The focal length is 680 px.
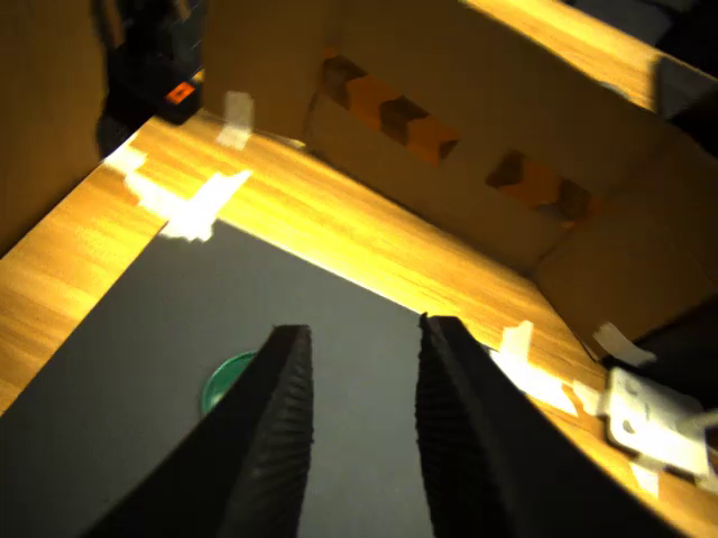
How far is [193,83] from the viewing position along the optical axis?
65.5cm

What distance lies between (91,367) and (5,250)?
120 millimetres

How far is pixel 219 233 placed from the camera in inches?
23.25

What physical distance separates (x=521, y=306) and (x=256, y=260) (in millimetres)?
251

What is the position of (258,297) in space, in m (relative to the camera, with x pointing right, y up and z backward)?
(-0.084, -0.022, -0.562)

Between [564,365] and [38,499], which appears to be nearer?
[38,499]

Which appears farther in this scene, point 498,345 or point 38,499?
point 498,345

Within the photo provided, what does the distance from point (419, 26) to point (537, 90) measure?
0.099 metres

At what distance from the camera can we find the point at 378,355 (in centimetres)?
56.1

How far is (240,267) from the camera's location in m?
0.579

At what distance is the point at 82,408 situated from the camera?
491 mm

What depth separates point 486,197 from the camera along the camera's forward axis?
0.610m

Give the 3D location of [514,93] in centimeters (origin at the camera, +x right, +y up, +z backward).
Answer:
(11.5, 13.2, -51.2)

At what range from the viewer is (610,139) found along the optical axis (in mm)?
508

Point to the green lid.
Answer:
(228, 380)

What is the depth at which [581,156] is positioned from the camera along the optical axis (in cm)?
53.1

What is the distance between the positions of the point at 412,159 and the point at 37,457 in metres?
0.381
